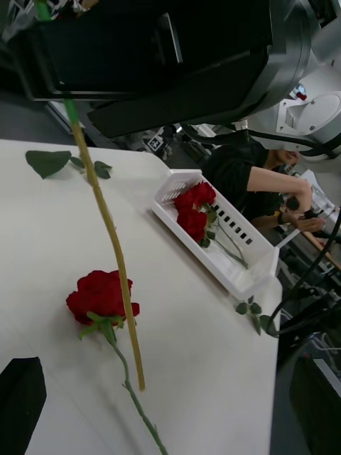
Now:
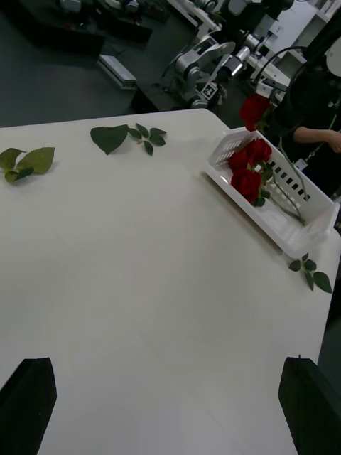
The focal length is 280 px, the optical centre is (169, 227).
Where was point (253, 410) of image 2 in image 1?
out of view
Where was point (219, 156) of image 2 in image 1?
[165, 195]
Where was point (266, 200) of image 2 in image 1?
[211, 241]
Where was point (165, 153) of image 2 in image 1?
[109, 186]
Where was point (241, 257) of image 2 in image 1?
[187, 298]
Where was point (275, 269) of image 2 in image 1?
[222, 312]
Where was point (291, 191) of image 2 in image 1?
[234, 235]
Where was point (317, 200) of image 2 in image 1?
[258, 243]
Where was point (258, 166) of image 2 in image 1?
[203, 209]
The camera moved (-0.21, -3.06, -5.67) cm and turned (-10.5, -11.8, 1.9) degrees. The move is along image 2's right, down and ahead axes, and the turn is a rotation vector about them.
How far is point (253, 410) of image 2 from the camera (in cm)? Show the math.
Match in image 1: out of view, so can't triangulate
Depth by eye ≈ 41.4 cm
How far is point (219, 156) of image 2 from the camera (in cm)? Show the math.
Match in image 1: (165, 195)
Lens distortion: small
With the camera's turn undone = (165, 195) rotated by (10.5, 11.8, -1.9) degrees = (222, 139)
Shift in y = 139 − 156 = -17 px
Pixels from centre = 139 − 227 = -88 px
Depth = (focal length × move down − pixels from centre × move ahead) ÷ shift = (280 × (-3.06) − (-88) × (-5.67)) ÷ (-17) = (-856.8 − 498.96) ÷ (-17) = -1355.76 ÷ (-17) = 79.8 cm
